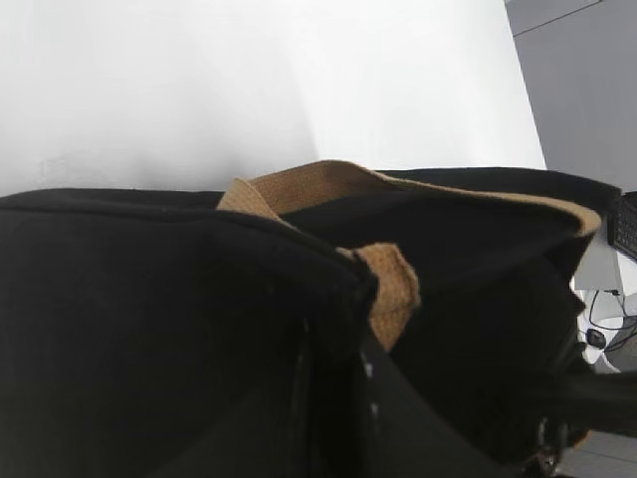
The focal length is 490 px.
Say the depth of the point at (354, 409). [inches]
3.1 in
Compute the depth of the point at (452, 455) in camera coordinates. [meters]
0.065 m
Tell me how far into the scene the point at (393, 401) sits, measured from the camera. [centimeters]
8.1 cm
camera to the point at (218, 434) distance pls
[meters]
0.072 m
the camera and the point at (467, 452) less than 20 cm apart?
yes
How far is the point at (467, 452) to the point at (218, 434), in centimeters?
3.6 cm
